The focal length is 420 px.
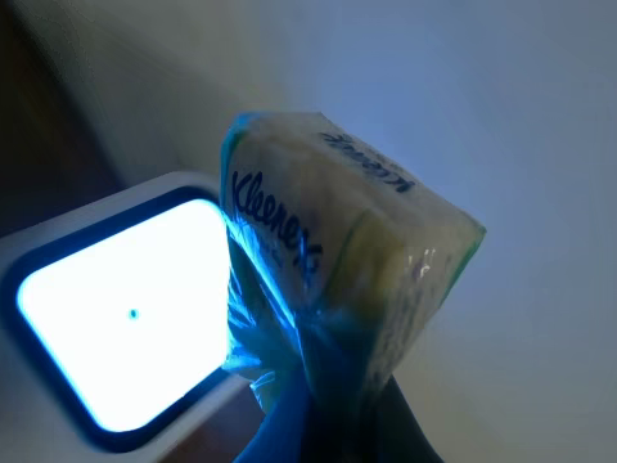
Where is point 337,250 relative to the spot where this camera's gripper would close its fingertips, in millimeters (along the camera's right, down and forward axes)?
(-2, -31, -22)

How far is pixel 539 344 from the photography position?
0.619 feet

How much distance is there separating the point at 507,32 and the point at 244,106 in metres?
0.125

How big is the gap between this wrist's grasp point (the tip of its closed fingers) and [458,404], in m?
0.156

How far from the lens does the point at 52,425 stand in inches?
5.20

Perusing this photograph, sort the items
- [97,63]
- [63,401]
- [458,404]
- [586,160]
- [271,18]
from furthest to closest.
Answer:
[97,63] → [458,404] → [271,18] → [586,160] → [63,401]

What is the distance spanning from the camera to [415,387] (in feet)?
0.743

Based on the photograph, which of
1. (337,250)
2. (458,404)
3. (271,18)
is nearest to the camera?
(337,250)

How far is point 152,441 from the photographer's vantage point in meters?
0.147

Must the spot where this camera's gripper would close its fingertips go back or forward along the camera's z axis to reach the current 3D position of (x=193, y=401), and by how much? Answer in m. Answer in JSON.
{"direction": "forward", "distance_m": 0.063}

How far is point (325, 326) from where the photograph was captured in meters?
0.075

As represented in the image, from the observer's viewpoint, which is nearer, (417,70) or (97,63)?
(417,70)

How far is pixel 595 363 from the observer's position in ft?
0.591

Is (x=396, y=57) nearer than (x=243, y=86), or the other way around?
(x=396, y=57)

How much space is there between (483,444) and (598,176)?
153mm

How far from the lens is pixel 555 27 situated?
0.147m

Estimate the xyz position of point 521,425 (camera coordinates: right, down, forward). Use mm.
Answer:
(110, 100, 207)

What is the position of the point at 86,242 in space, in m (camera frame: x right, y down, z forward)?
(-0.077, 0.004, 0.151)

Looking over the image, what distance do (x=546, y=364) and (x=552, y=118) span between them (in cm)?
11.4

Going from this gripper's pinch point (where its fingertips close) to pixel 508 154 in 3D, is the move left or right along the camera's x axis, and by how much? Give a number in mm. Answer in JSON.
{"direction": "right", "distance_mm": 77}

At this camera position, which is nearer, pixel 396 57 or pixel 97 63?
pixel 396 57

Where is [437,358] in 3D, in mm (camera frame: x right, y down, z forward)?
(68, 67, 215)

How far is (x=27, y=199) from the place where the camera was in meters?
0.213

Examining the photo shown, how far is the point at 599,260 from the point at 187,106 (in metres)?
0.213

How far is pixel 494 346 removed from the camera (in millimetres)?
199

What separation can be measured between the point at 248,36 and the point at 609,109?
0.520 feet

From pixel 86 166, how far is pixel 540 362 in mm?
262
